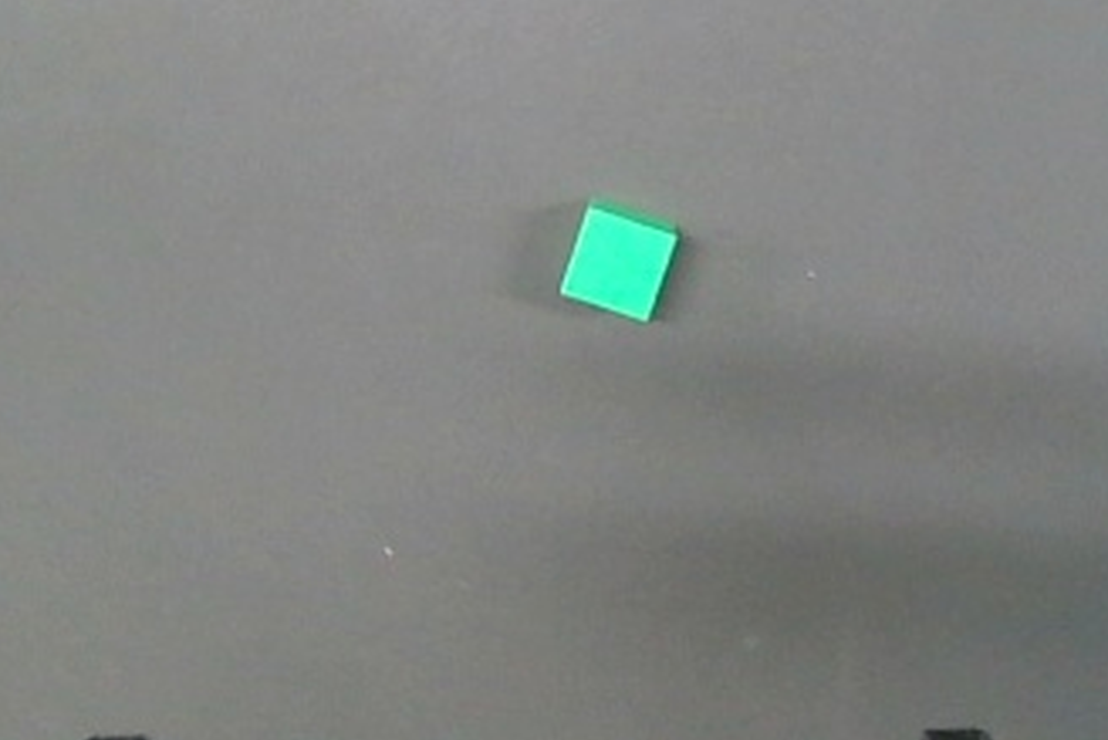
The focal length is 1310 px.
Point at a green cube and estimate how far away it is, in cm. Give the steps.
Location: (626, 251)
Edge pixels: (604, 310), (636, 214)
Size in pixels = sqrt((636 - 604)**2 + (310 - 214)**2) = 101 px
True size ~ 4.0 cm
Depth = focal length * true size / size in pixels = 1310 * 4.0 / 101 = 51.9 cm
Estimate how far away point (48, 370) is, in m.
0.538
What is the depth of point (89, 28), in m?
0.510
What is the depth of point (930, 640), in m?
0.564
